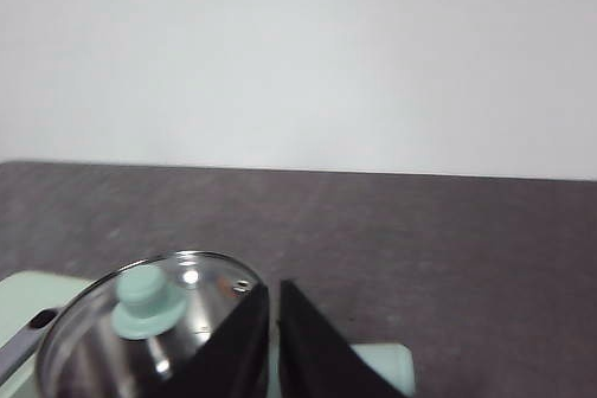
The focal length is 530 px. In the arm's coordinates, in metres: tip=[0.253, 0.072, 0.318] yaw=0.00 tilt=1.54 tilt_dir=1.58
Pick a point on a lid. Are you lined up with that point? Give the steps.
Lid: pixel (149, 334)
Where the gripper would land if it went straight down: below the image
Gap right in the image ≈ -0.103 m
Gap up in the image ≈ 0.163 m
Image right, in the arm's axes = (cos(yaw), sin(yaw)) = (cos(0.00), sin(0.00)) = (1.000, 0.000)
Image up, in the arm's axes = (-sin(yaw), cos(yaw)) = (0.000, 1.000)
Move = gap right · image right + gap up · image up = -0.103 · (1.000, 0.000) + 0.163 · (0.000, 1.000) = (-0.103, 0.163) m
New position = tip + move = (0.253, 0.072) + (-0.103, 0.163) = (0.150, 0.235) m
Length of the move = √((-0.103)² + 0.163²) = 0.193 m
Lined up (within 0.02 m)? 0.193 ≥ 0.02, so no
